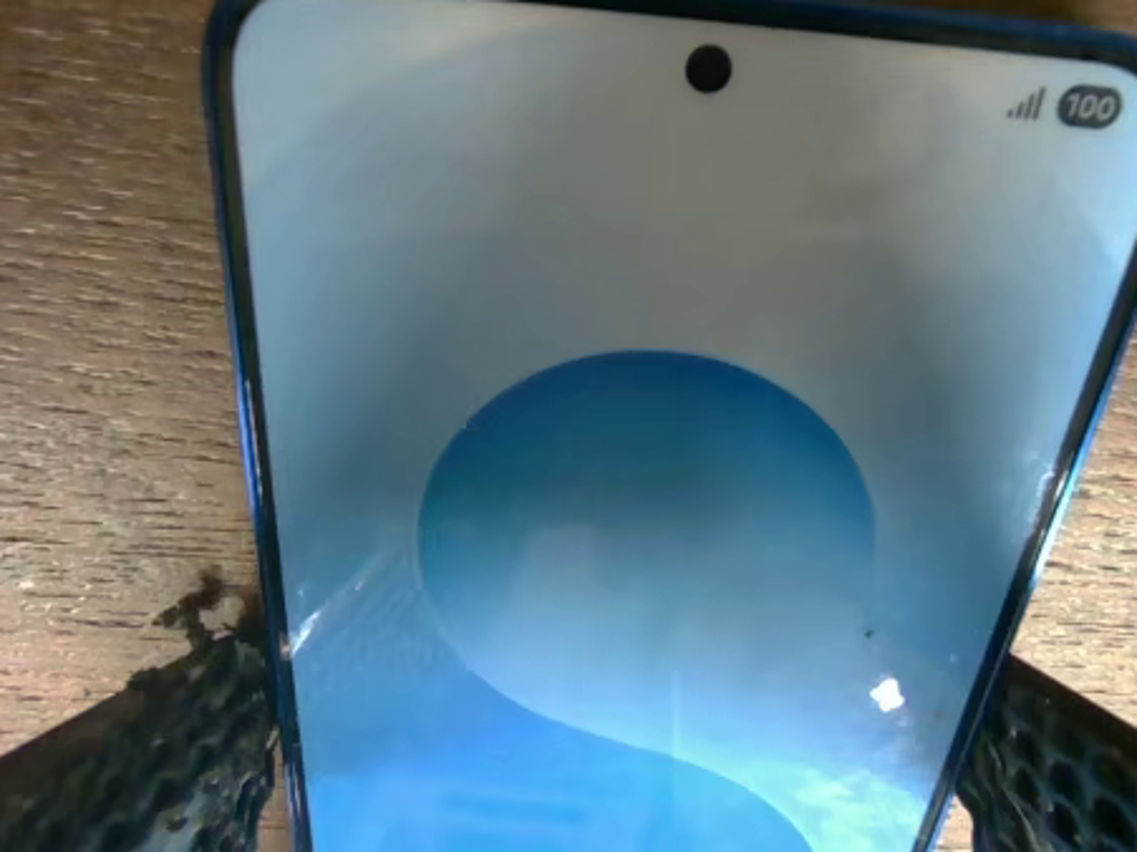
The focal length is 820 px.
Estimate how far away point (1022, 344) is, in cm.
6.9
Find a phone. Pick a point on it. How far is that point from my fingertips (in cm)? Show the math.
Where the fingertips would meet: at (621, 689), depth ≈ 9.5 cm
Phone: at (692, 255), depth ≈ 6.7 cm
Ahead = object depth - fingertip depth = 6.7 - 9.5 = -2.8 cm
Right of the fingertips ≈ 0.6 cm
Down from the fingertips ≈ -4.5 cm
Straight-line distance = √(ahead² + right² + down²) = √((-2.8)² + 0.6² + (-4.5)²) = 5.3 cm
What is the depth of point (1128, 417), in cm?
8.4
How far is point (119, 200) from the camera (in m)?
0.075
